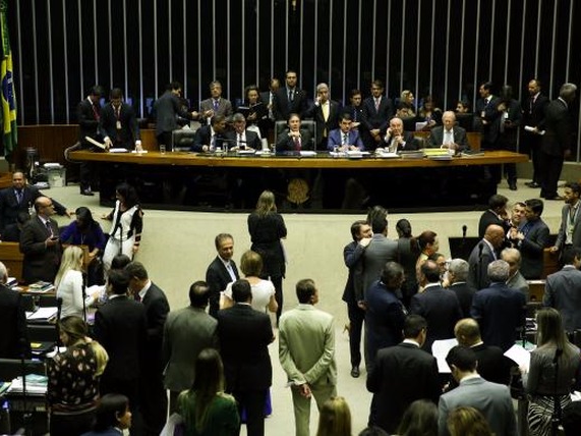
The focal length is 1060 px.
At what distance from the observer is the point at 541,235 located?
10730 mm

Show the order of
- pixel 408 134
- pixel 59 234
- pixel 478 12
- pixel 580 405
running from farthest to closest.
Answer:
pixel 478 12, pixel 408 134, pixel 59 234, pixel 580 405

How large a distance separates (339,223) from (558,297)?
181 inches

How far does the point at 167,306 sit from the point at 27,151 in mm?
9231

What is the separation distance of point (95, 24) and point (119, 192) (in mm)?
7398

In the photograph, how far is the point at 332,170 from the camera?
13493 mm

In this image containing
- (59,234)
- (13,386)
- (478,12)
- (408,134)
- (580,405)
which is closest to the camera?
(580,405)

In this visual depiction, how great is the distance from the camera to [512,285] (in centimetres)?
900

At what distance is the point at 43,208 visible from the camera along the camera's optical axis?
37.0 ft

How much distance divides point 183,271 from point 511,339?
17.8ft

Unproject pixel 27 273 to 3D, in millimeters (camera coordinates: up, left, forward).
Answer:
(-577, 2732, 11074)

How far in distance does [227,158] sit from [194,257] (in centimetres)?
133

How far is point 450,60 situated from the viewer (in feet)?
59.2

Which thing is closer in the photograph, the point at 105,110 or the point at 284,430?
the point at 284,430

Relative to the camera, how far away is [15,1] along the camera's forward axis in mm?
18009

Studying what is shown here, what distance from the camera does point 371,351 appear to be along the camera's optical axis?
8329 mm

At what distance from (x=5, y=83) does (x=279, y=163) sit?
209 inches

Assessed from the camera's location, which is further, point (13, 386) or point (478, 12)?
point (478, 12)

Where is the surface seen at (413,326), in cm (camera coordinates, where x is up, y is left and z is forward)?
(-71, -80, 693)

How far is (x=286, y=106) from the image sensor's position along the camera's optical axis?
15.6 m

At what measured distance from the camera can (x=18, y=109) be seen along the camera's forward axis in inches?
719

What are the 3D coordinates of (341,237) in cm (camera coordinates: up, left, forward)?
(-24, -62, 1288)

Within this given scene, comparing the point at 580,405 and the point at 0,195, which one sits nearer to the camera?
the point at 580,405
